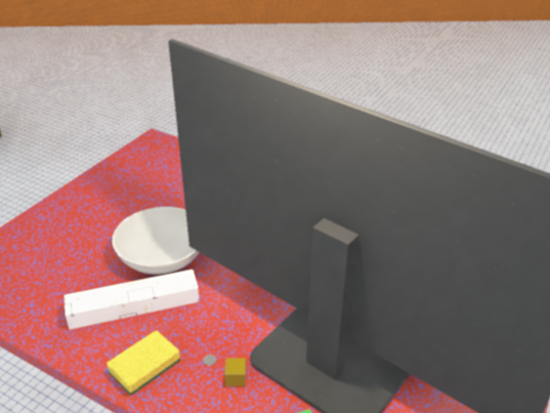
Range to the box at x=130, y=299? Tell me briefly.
Approximately 104.8 centimetres.
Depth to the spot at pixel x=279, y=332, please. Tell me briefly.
102.4 centimetres or so.
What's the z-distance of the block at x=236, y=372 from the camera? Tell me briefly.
Looks like 93.4 centimetres.
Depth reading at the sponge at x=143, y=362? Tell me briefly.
Maybe 95.7 centimetres.
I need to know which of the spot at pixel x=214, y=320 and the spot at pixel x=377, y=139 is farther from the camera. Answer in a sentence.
The spot at pixel x=214, y=320 is further away.
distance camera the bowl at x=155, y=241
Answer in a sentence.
It's about 121.3 centimetres away.
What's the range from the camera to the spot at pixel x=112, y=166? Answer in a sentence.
The spot at pixel x=112, y=166 sits about 143.3 centimetres away.
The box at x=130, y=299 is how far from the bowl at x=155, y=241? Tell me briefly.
approx 18.8 centimetres
